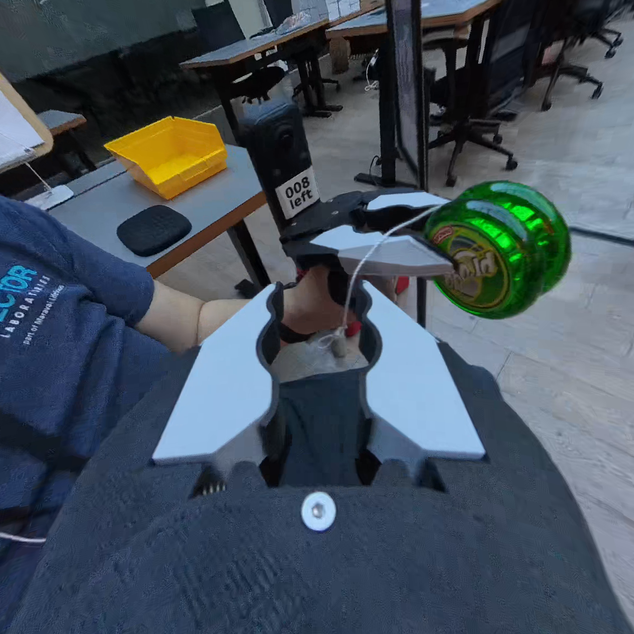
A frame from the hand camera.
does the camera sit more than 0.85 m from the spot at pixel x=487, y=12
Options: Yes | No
Yes
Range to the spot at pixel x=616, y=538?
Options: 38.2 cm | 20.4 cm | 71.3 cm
71.3 cm
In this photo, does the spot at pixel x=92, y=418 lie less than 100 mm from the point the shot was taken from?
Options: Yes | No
No
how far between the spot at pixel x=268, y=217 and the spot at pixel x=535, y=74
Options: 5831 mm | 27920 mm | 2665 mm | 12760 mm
2665 mm
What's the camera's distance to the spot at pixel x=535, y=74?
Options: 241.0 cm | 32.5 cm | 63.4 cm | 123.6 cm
241.0 cm
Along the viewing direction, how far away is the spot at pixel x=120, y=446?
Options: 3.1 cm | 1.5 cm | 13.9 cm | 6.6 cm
6.6 cm
